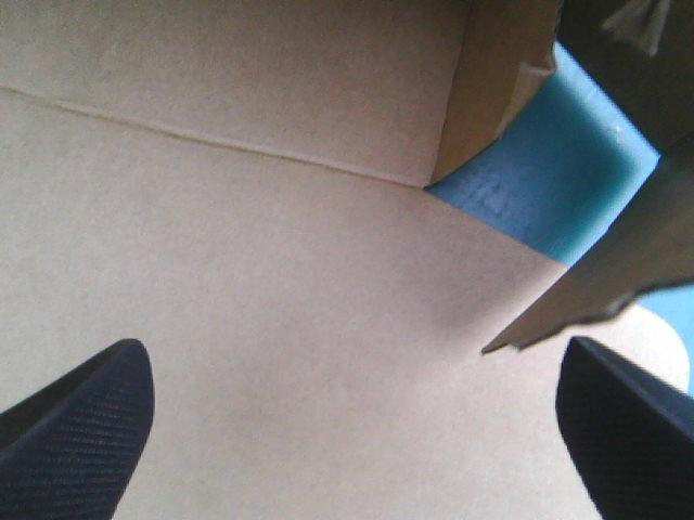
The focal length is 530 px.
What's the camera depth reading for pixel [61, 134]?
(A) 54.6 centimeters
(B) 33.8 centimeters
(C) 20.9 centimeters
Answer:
(C) 20.9 centimeters
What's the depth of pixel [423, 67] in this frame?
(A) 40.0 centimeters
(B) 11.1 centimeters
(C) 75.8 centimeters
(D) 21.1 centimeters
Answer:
(D) 21.1 centimeters
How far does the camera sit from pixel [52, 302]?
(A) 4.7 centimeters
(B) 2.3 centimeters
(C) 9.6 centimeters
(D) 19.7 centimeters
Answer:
(D) 19.7 centimeters
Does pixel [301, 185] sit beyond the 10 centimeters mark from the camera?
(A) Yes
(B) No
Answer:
(A) Yes
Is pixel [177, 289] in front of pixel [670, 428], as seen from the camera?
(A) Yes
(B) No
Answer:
(B) No
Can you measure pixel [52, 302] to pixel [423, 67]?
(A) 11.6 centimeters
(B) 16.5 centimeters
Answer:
(B) 16.5 centimeters
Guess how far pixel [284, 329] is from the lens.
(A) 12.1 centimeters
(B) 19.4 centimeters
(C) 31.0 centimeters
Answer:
(B) 19.4 centimeters
